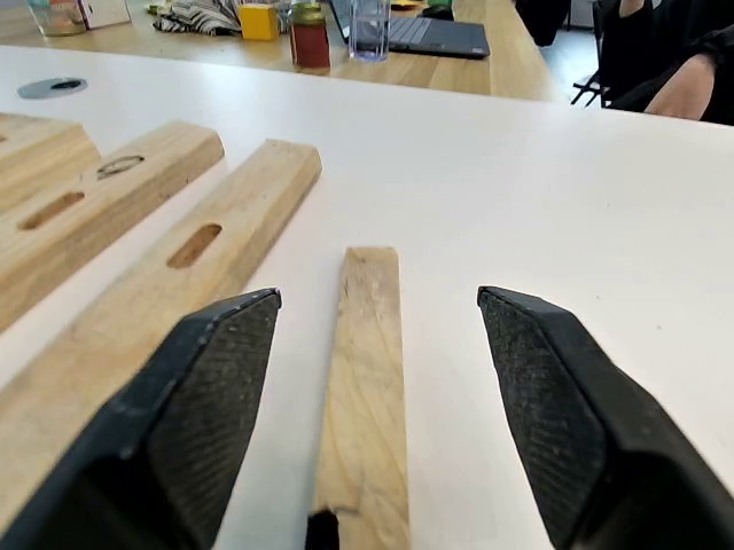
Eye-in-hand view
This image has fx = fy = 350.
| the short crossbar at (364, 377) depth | 5 inches. |
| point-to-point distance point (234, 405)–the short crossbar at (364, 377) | 2 inches. |
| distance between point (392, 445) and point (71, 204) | 8 inches. |
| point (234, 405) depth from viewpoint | 3 inches. |
